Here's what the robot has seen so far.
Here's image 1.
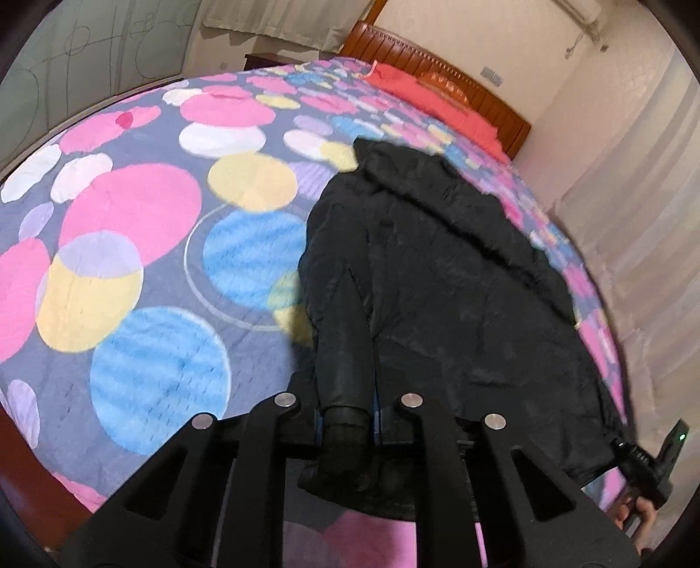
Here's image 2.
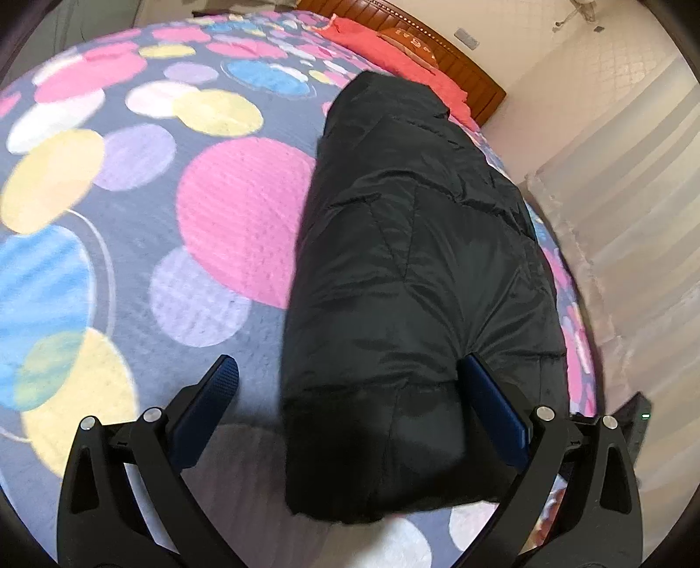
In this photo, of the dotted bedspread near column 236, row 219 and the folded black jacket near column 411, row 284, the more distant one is the dotted bedspread.
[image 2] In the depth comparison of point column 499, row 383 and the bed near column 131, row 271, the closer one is point column 499, row 383.
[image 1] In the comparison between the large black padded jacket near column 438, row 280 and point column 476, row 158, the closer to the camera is the large black padded jacket near column 438, row 280.
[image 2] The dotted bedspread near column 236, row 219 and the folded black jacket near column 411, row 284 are 12.6 centimetres apart.
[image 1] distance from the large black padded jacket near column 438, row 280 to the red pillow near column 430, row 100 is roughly 138.8 centimetres
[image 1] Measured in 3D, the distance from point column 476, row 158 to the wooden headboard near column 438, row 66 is 102.7 centimetres.
